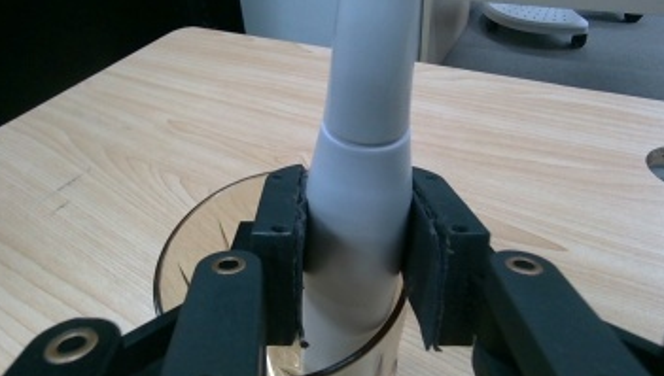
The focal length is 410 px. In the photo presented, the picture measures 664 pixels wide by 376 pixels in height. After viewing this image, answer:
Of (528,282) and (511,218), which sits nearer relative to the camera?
(528,282)

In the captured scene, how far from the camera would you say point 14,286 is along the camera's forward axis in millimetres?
246

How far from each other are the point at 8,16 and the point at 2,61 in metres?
0.11

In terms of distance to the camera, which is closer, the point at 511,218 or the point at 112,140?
the point at 511,218

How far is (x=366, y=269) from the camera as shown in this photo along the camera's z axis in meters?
0.09

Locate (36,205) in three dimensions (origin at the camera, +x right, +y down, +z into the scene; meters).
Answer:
(-0.222, 0.013, 0.299)

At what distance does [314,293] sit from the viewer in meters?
0.10

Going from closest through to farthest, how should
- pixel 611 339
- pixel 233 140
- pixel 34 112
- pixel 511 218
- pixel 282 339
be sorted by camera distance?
pixel 611 339 → pixel 282 339 → pixel 511 218 → pixel 233 140 → pixel 34 112

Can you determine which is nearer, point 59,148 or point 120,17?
point 59,148

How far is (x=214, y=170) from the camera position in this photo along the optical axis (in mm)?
312

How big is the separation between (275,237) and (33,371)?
39mm

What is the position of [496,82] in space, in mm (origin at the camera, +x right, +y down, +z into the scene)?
(148, -96, 372)

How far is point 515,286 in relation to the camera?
0.217 ft

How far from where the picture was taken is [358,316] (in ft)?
0.32

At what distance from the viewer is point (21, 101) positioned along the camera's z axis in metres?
1.06

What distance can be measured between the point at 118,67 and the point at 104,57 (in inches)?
37.00

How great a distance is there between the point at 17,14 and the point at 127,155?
1.00 m

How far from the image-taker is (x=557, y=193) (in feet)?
0.89

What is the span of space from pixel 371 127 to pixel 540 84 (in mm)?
345

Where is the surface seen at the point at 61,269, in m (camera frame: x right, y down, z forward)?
(-0.171, 0.051, 0.253)

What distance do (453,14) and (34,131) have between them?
4.720 feet

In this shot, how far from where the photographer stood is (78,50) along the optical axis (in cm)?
115.9

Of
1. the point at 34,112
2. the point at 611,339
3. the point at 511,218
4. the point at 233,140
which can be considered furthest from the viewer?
the point at 34,112
